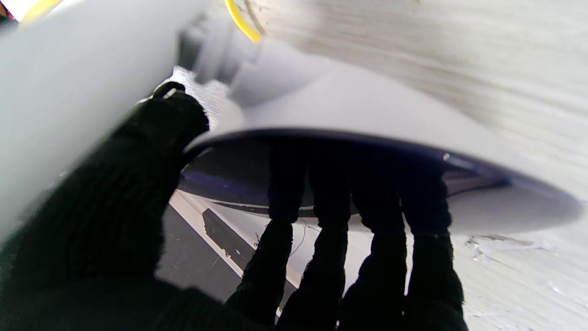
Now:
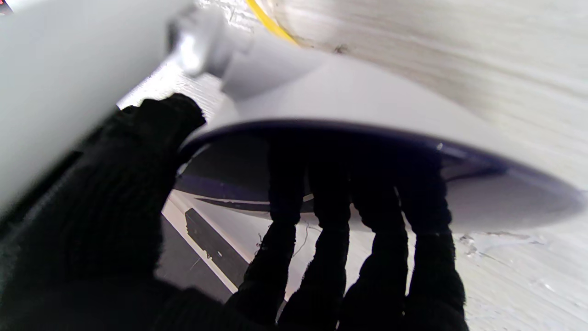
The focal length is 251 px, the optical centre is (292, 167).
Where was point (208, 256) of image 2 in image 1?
[227, 254]
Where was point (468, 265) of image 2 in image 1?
[475, 267]
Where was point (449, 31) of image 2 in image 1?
[438, 48]
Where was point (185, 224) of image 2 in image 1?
[203, 224]
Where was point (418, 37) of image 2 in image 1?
[407, 53]
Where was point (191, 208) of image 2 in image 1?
[207, 209]
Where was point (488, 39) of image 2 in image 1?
[477, 56]
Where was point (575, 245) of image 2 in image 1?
[581, 252]
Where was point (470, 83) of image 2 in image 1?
[463, 98]
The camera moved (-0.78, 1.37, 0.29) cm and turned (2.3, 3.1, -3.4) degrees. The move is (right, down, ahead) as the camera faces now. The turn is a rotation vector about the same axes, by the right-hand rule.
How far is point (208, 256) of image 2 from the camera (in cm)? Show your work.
In image 1: (227, 254)
Lens distortion: small
With the camera's turn undone = (227, 254) rotated by (-2.3, -3.1, 3.4) degrees = (206, 262)
Shift in y = 262 - 256 = 6 px, too small to triangulate
Estimated depth ≈ 57.0 cm
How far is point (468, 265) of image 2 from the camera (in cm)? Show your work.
In image 1: (475, 267)
Lens distortion: small
With the camera's turn undone = (475, 267) rotated by (-2.3, -3.1, 3.4) degrees = (452, 285)
Shift in y = 285 - 265 = 20 px
Pixels from centre = 285 - 167 = 118 px
Depth = (focal length × move down - pixels from centre × move ahead) / shift = (251 × 1.37 - 118 × 0.29) / 20 = (343.87 - 34.22) / 20 = 309.65 / 20 = 15.5 cm
